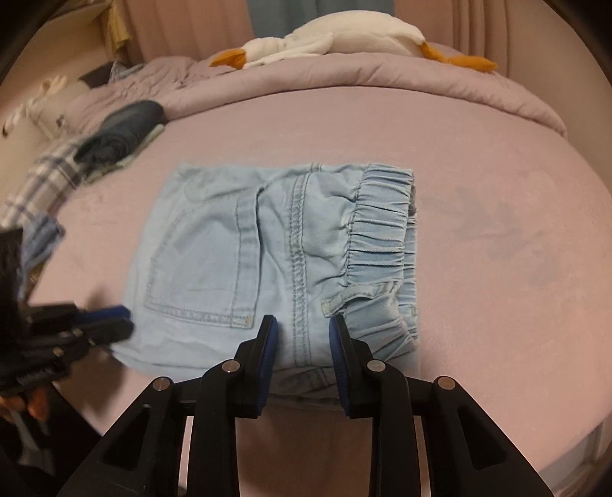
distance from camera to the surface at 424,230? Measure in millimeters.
Estimated at 143 mm.

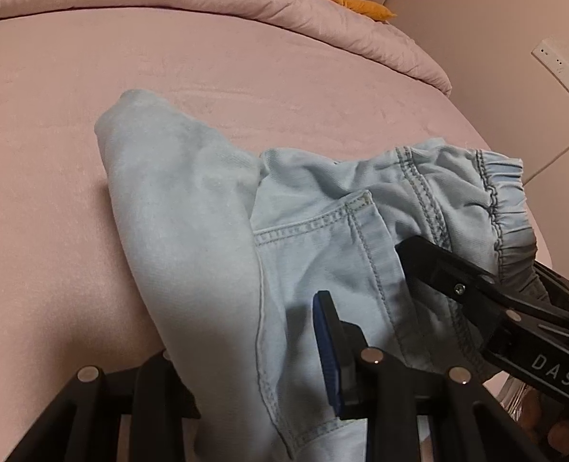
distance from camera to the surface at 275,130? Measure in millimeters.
Estimated at 246 mm.

